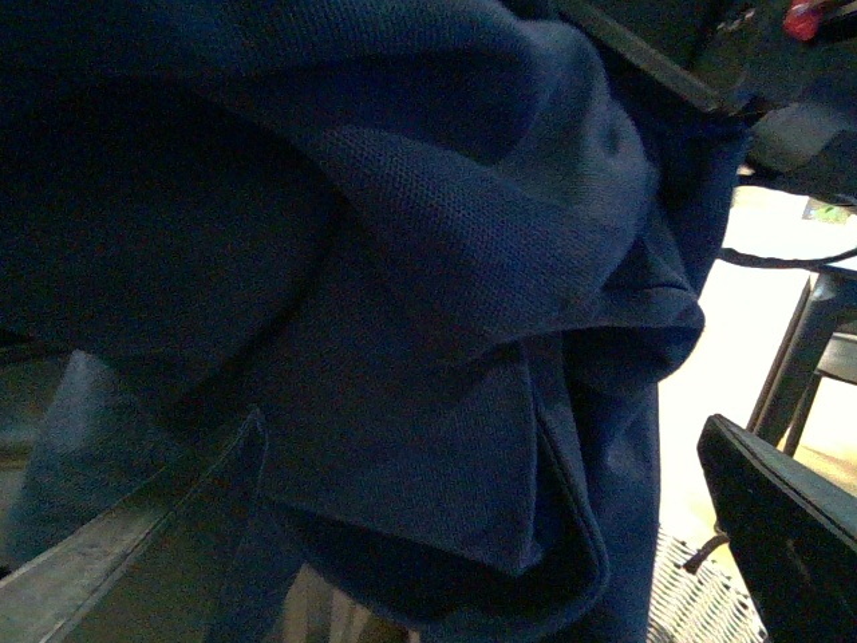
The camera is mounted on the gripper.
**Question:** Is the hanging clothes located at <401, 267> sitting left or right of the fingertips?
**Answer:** left

